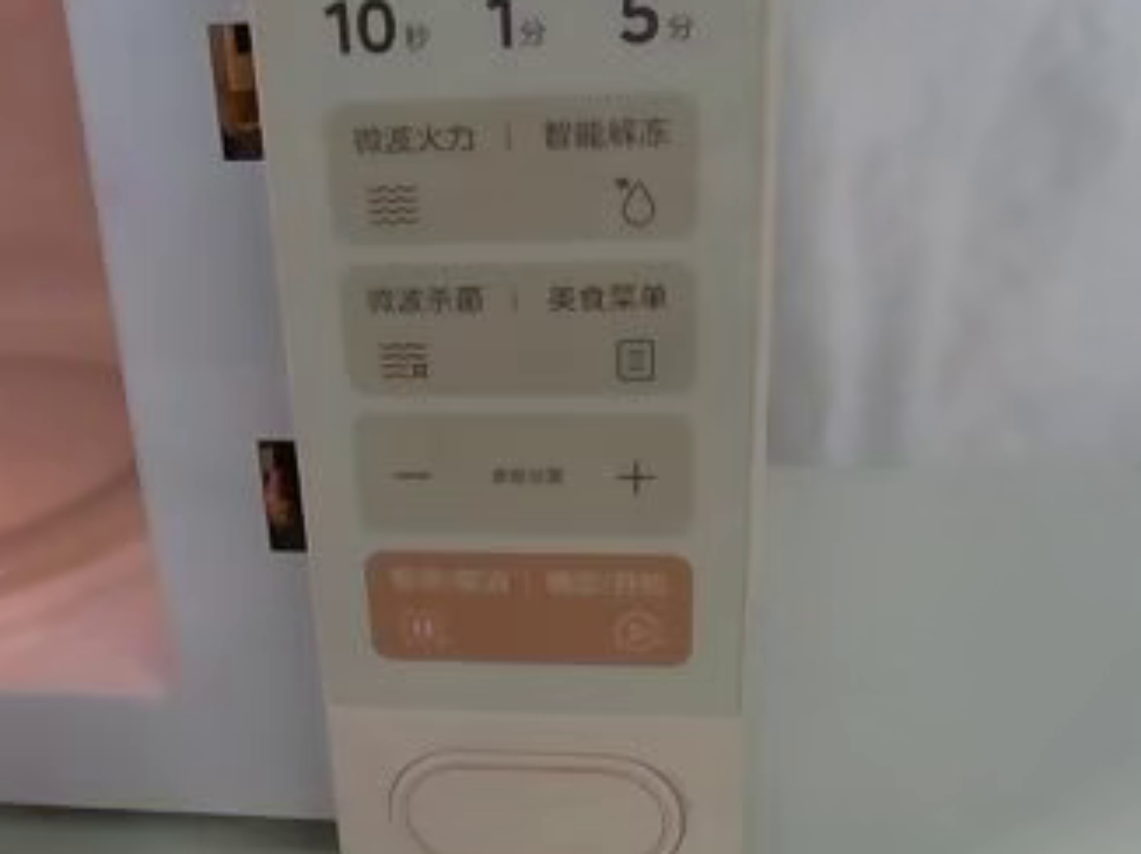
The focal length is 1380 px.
The longest measurement of the orange key at (x=530, y=610) is around 0.058 meters.
